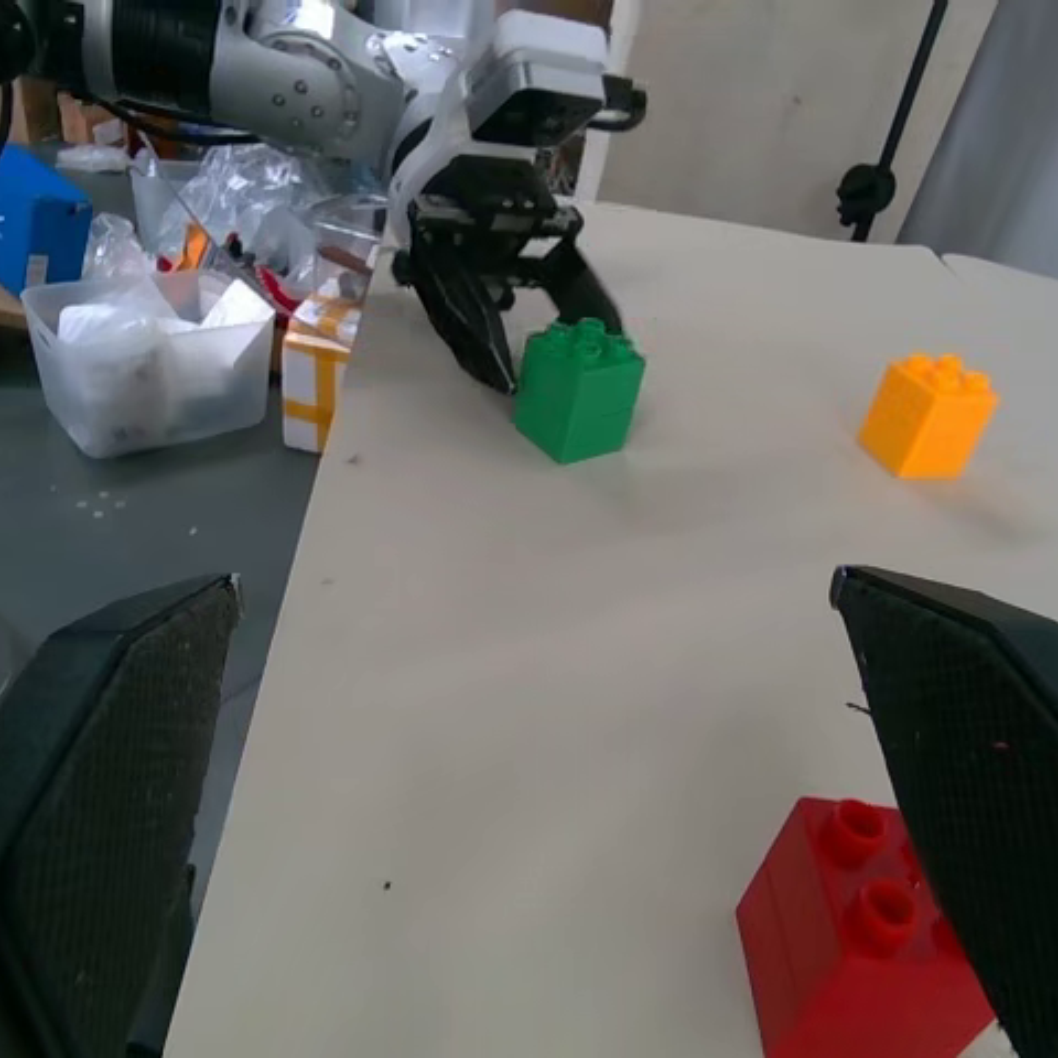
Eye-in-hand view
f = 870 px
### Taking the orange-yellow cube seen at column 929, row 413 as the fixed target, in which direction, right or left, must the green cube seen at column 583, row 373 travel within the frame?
Right.

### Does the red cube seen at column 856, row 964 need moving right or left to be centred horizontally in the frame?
Left.

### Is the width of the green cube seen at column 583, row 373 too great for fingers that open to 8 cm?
No.

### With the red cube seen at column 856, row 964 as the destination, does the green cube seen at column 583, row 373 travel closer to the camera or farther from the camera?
Closer.

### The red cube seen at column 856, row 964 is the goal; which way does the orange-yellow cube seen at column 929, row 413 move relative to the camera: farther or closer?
Closer.

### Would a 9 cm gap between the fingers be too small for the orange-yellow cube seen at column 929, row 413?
No.

